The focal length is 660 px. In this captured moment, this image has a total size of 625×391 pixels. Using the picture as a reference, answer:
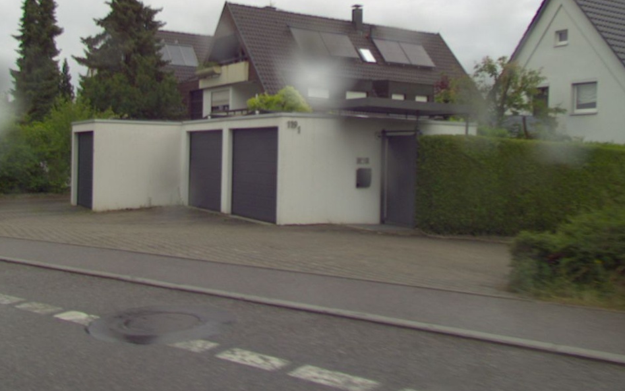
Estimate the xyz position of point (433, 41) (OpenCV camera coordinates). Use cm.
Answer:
(798, -1001, 4459)

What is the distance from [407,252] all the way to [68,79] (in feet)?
137

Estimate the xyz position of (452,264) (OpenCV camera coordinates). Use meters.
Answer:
(2.00, 0.97, 9.90)

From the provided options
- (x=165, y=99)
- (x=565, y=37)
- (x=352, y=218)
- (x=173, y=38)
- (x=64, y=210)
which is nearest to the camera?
(x=352, y=218)

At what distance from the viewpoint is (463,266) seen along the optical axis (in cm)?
1000

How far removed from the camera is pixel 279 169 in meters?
14.4

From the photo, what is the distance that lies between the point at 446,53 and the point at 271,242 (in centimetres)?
3628

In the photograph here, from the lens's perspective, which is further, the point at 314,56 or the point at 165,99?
the point at 314,56

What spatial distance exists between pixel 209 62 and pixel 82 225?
2529 cm

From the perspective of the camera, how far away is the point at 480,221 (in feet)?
49.3

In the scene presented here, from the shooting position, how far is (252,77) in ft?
110

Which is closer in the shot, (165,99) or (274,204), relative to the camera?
(274,204)

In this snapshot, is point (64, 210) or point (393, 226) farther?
point (64, 210)

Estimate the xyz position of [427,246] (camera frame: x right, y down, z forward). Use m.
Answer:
(2.00, 0.87, 12.05)

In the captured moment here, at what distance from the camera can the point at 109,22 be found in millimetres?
32509

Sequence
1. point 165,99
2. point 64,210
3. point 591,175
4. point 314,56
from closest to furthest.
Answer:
1. point 591,175
2. point 64,210
3. point 165,99
4. point 314,56

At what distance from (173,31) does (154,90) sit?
42.9 feet

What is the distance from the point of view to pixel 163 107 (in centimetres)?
2953

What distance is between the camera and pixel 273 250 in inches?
389

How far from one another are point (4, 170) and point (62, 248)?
47.4ft

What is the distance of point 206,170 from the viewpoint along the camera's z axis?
1811 centimetres

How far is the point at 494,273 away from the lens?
386 inches

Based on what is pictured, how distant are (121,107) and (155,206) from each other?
1066 centimetres
